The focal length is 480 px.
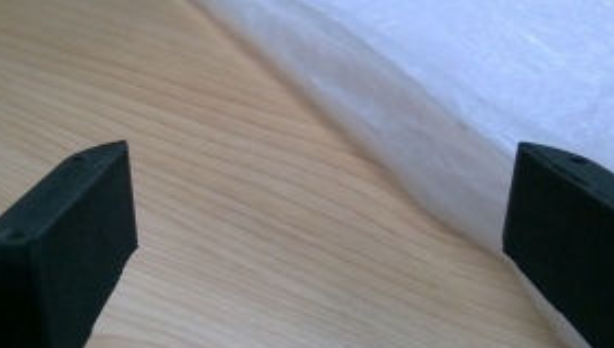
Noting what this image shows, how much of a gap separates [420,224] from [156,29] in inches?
8.12

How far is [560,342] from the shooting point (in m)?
0.154

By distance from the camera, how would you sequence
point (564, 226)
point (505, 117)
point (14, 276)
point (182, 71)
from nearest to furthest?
point (14, 276)
point (564, 226)
point (505, 117)
point (182, 71)

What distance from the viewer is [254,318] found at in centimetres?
15.5

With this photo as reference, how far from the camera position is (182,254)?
0.562 feet

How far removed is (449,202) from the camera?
0.184m

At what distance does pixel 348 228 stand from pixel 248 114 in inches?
3.21

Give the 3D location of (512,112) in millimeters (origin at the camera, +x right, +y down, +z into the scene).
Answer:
(93, -28, 220)

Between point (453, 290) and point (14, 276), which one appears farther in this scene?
point (453, 290)

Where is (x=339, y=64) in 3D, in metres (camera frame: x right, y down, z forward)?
(0.016, -0.056, 0.241)

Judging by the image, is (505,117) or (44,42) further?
(44,42)

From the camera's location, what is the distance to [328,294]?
6.38 inches

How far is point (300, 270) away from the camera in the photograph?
169mm

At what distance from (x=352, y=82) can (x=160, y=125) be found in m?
0.096

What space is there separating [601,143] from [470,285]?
0.098 m

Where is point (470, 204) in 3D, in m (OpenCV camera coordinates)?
(0.060, 0.011, 0.180)

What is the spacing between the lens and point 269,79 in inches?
9.91

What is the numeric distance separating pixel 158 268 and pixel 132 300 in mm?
14

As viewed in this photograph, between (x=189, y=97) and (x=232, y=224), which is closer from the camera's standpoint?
(x=232, y=224)

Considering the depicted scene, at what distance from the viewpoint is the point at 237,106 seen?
0.769 ft

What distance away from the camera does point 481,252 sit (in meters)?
0.176

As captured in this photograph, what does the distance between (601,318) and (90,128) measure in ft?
0.691

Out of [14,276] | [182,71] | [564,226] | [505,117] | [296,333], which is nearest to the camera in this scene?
[14,276]
